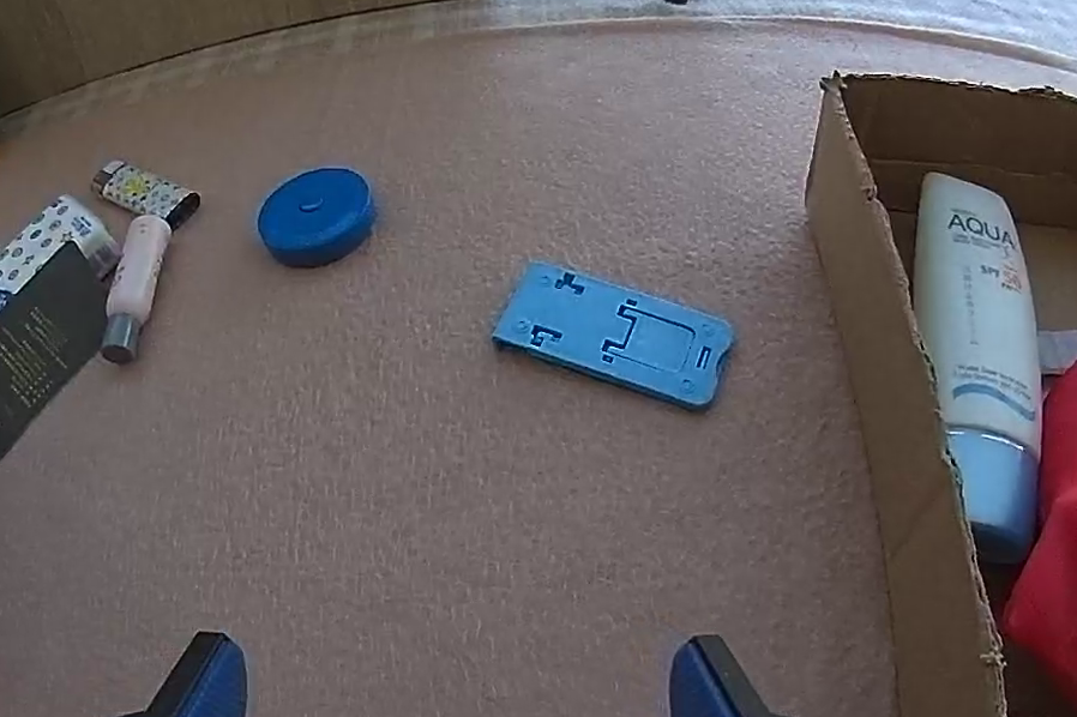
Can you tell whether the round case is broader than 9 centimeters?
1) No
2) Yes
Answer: 1) No
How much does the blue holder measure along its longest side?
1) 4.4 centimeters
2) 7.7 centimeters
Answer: 2) 7.7 centimeters
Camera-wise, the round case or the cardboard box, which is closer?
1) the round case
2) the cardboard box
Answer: 2) the cardboard box
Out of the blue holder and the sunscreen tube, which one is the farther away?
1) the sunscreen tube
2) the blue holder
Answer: 2) the blue holder
